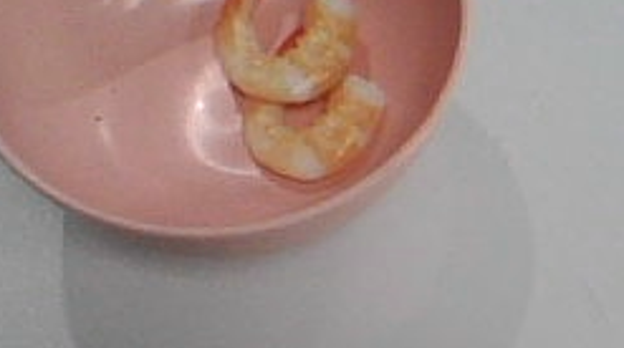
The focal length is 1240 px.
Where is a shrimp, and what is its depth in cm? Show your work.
Pixel: (329, 145)
Endpoints: (249, 147), (380, 117)
Apparent size = √((380 - 249)² + (147 - 117)²) = 134 px
Actual size ≈ 3.9 cm
Distance = focal length × actual size / apparent size = 1240 × 3.9 / 134 = 36.1 cm
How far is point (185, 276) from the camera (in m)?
0.362
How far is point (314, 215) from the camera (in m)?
0.303
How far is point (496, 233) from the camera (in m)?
0.369
